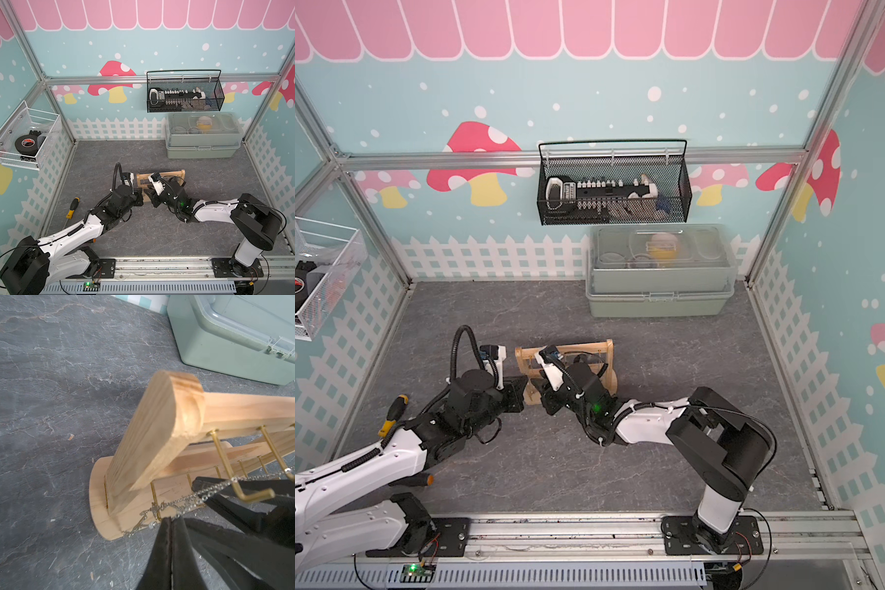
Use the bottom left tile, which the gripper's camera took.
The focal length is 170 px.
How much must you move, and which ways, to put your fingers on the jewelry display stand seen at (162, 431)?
0.003 m left; 0.060 m up; 0.007 m back
